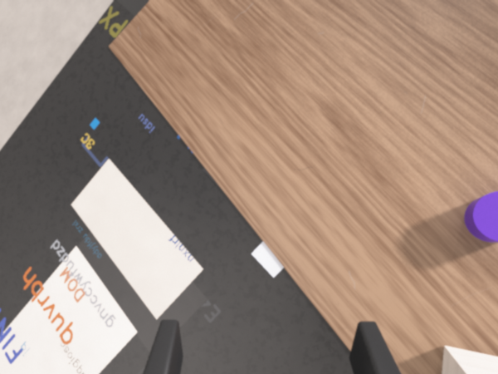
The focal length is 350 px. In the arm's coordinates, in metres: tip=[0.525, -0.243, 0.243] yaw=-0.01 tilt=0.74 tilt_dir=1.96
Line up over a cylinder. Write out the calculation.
Cylinder: pixel (486, 217)
Going straight down, the gripper lands at: (318, 292)
Gap right in the image ≈ 0.109 m
Gap up in the image ≈ 0.055 m
Image right, in the arm's axes = (cos(yaw), sin(yaw)) = (cos(-0.01), sin(-0.01)) = (1.000, -0.010)
Image up, in the arm's axes = (-sin(yaw), cos(yaw)) = (0.010, 1.000)
Move = gap right × image right + gap up × image up = 0.109 × (1.000, -0.010) + 0.055 × (0.010, 1.000) = (0.110, 0.054) m
Target = tip + move = (0.525, -0.243) + (0.110, 0.054) = (0.635, -0.189) m
Distance to move = √(0.110² + 0.054²) = 0.123 m
Lined up already (within 0.02 m)? 0.123 ≥ 0.02, so no
